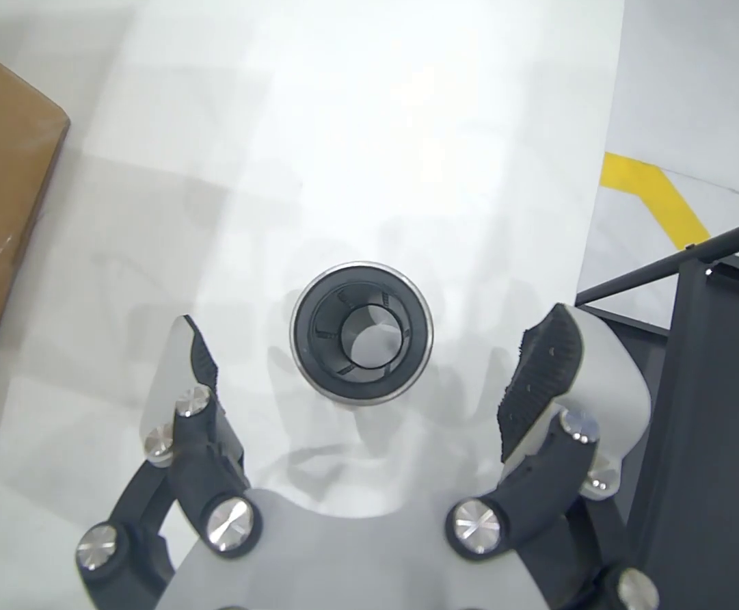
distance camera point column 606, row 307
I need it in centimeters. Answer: approximately 77.1 cm
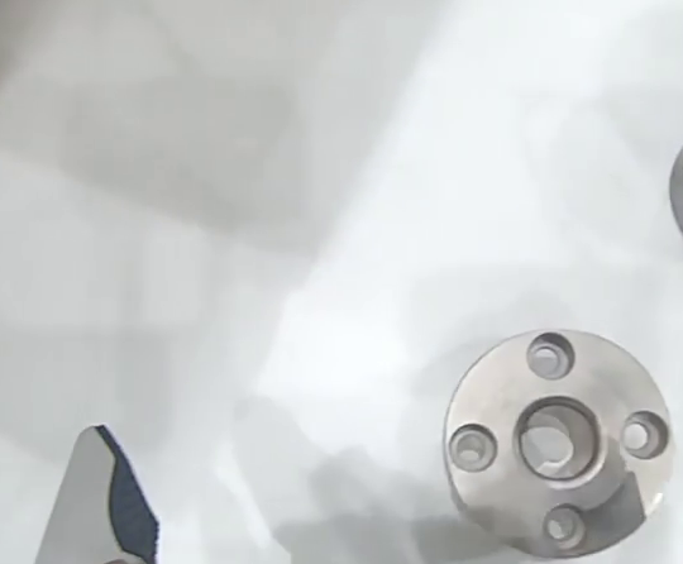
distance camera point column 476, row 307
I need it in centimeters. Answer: approximately 17.1 cm
